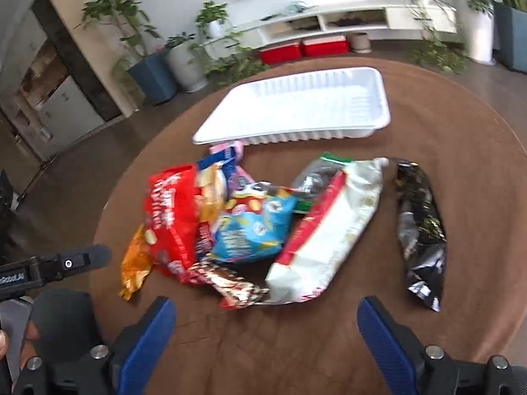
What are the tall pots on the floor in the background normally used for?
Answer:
Holding plants
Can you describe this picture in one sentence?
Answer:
A robot gripper is over a round brown table holding a pile of colourful packets and a white tray, with potted plants in the background.
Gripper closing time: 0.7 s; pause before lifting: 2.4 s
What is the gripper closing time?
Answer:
The gripper closing time is 0.7 s.
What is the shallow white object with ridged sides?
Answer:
It is a plastic tray.
